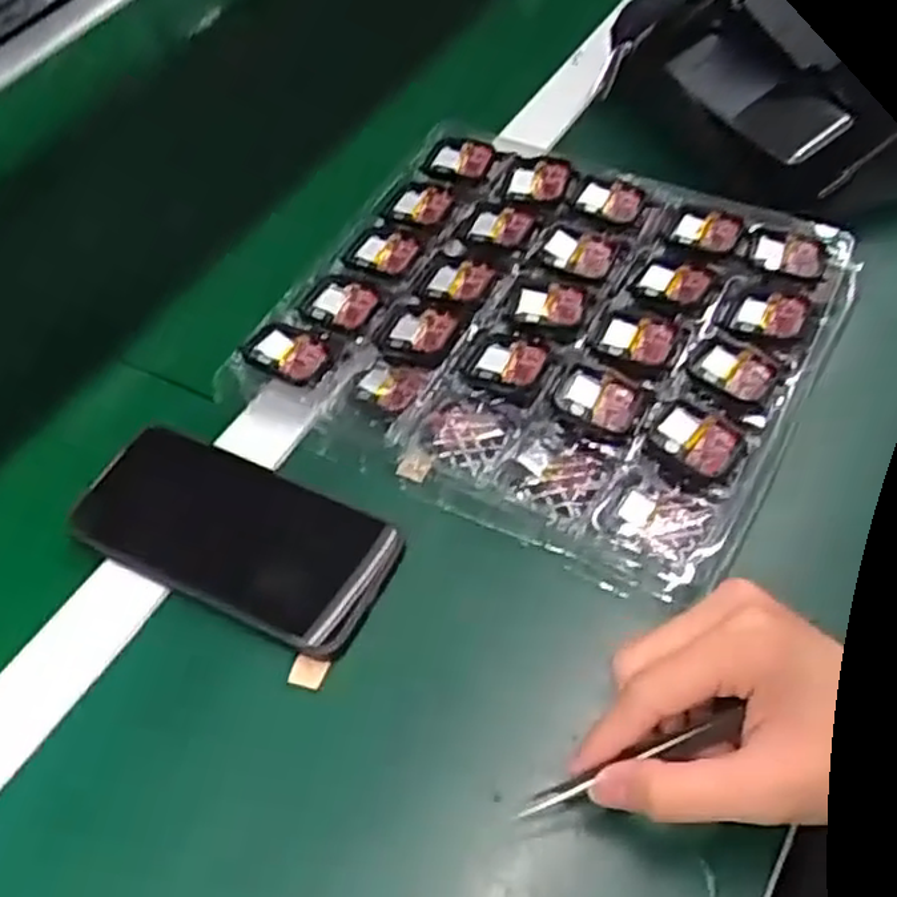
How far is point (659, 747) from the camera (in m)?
0.371
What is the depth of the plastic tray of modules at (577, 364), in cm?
53.0
